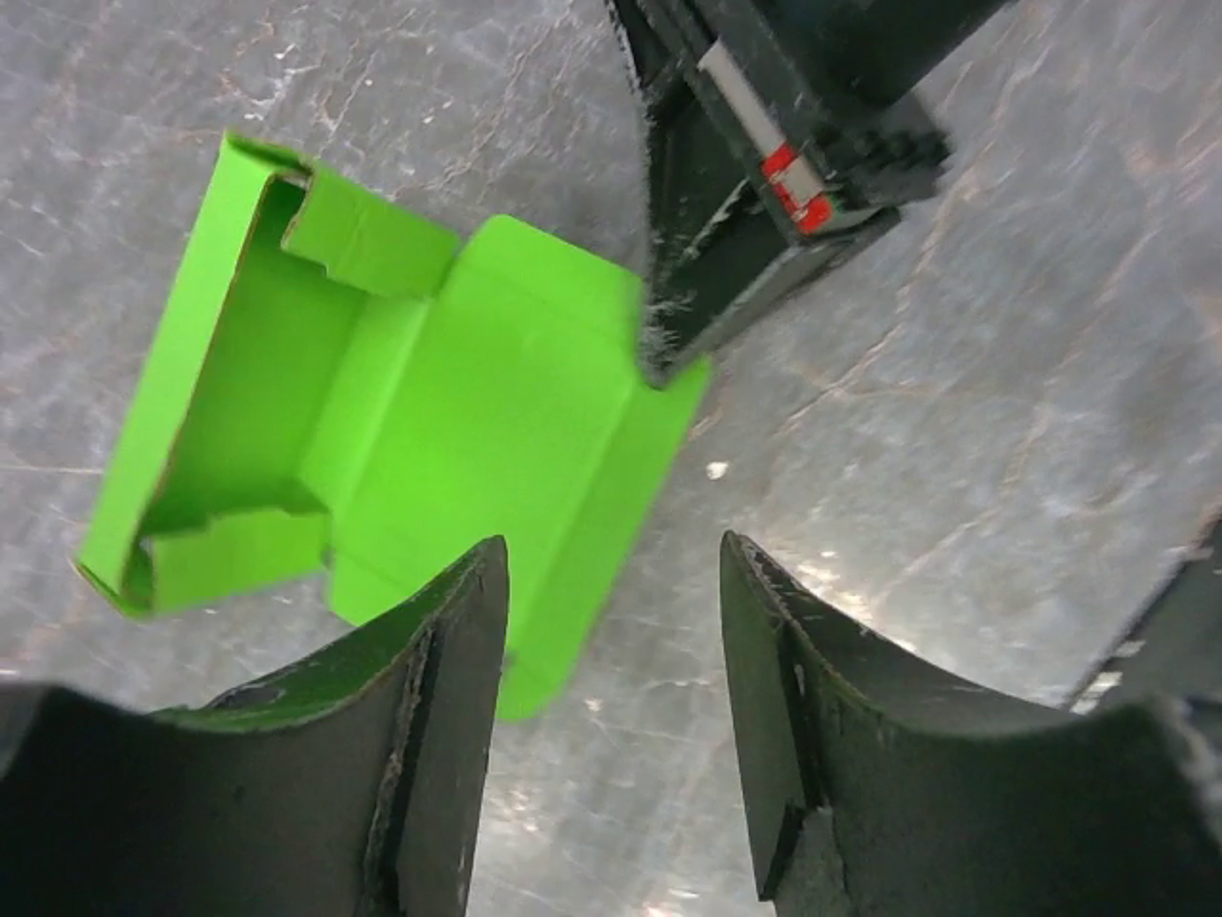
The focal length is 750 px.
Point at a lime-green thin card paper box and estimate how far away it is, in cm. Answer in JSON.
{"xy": [375, 392], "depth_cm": 27.0}
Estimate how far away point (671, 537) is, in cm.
28.2
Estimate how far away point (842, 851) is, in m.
0.067
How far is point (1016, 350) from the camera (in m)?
0.294
